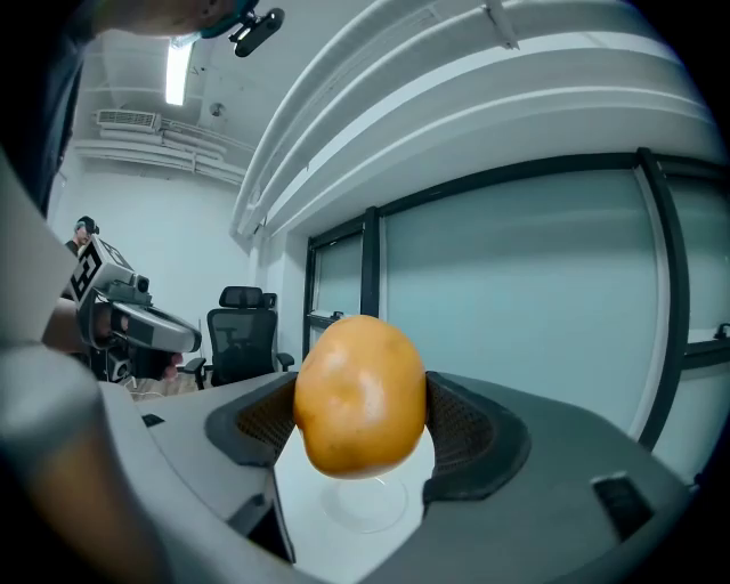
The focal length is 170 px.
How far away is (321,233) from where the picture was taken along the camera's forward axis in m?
1.715

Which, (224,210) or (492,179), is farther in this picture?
(224,210)

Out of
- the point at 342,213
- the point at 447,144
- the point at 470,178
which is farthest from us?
the point at 342,213

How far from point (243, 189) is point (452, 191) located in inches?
61.59

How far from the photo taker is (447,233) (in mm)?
886

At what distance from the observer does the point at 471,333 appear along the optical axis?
77.2 centimetres

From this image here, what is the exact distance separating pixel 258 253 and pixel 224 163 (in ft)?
4.294

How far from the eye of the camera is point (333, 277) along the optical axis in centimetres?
160.3

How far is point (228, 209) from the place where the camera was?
6.491ft

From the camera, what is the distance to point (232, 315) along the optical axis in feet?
3.579

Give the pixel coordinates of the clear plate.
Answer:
[367, 503]

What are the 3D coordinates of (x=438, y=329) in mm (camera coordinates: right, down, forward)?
(410, 220, 899)

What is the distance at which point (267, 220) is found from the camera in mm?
1921

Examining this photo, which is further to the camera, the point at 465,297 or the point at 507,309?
the point at 465,297

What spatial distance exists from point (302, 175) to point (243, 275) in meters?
1.750

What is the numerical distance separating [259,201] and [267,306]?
1095mm

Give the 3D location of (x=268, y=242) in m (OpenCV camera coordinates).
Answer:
(-1.301, -0.639, 2.121)

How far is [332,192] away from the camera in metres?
1.112

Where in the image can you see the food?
(359, 395)
